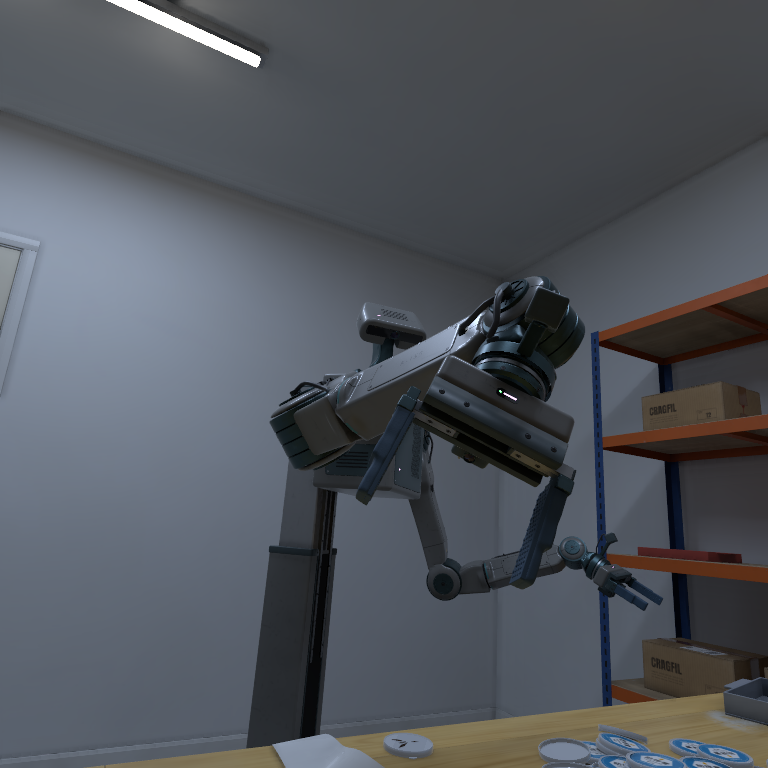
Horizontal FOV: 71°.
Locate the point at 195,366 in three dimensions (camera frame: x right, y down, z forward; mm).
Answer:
(-873, -81, 2505)

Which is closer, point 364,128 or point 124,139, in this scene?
point 364,128

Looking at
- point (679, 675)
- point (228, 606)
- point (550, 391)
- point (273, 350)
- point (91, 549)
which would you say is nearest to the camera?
point (550, 391)

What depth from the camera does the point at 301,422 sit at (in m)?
0.683

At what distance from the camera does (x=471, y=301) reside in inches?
133.41

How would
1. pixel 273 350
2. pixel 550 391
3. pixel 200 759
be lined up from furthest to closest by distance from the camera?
pixel 273 350 > pixel 200 759 > pixel 550 391

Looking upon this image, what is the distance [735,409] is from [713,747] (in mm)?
1444

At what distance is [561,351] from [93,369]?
230.4 centimetres

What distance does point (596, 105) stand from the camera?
2.078m

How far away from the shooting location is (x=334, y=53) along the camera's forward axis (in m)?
1.932

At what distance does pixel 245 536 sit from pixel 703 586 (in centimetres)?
189.3

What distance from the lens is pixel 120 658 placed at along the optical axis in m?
2.143

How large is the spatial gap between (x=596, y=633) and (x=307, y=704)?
67.29 inches

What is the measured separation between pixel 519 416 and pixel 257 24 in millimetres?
1974

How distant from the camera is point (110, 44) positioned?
1.961m

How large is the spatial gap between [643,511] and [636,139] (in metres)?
1.569

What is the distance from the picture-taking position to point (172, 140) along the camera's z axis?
2.441 meters

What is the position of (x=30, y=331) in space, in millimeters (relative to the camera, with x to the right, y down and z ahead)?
(-1449, -215, 2218)

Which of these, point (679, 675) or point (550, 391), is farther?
point (679, 675)

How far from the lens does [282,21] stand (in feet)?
5.980

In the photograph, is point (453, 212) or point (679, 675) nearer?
point (679, 675)

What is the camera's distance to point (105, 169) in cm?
248.8

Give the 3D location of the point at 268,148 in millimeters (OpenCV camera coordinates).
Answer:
(-523, -1066, 2448)
